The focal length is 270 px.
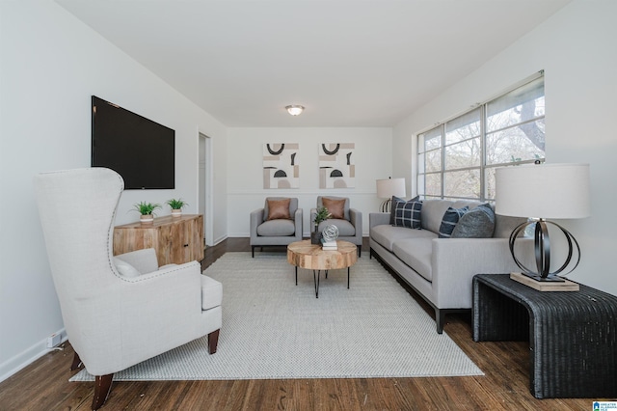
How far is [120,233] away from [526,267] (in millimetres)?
3146

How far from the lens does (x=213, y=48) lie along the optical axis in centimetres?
250

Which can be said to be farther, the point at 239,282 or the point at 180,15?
the point at 239,282

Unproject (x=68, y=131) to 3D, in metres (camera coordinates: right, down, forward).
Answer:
(-1.74, -0.54, 1.98)

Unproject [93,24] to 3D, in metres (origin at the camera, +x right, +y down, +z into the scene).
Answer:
(-1.70, -1.42, 2.15)

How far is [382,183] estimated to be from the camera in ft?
15.5

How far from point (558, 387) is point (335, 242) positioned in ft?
5.89

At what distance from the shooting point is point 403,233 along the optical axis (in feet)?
10.9

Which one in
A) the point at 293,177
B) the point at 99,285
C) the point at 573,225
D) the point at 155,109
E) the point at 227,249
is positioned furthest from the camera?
the point at 293,177

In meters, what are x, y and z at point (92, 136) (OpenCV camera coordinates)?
(-1.72, -0.55, 2.16)

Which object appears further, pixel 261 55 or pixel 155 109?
pixel 155 109

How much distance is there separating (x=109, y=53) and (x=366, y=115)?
3.65 m

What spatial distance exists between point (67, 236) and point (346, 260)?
77.3 inches

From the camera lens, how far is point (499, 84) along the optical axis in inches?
105

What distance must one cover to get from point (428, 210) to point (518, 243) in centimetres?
166

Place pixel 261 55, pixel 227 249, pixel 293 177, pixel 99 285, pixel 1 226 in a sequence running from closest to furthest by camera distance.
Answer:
1. pixel 99 285
2. pixel 1 226
3. pixel 261 55
4. pixel 227 249
5. pixel 293 177

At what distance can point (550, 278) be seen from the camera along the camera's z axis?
163 centimetres

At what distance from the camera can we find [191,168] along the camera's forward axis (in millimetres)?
3945

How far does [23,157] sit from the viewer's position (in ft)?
5.46

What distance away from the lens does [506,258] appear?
198 centimetres

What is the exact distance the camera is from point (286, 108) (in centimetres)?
423

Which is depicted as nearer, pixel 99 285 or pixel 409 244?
pixel 99 285

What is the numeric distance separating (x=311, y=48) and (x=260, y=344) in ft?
8.16
